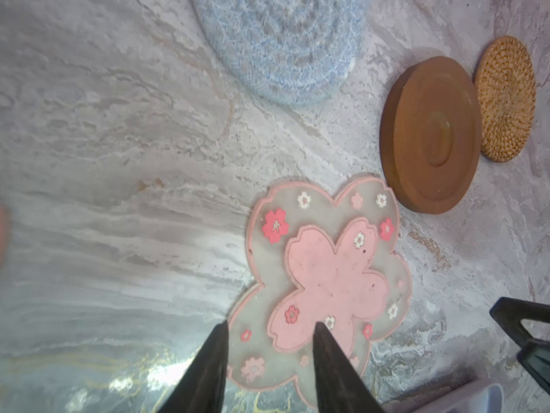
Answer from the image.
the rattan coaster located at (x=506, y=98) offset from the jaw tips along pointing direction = 6.9 inches
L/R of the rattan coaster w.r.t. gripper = right
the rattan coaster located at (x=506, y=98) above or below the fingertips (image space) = above
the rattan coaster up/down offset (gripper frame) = 2.8 inches up
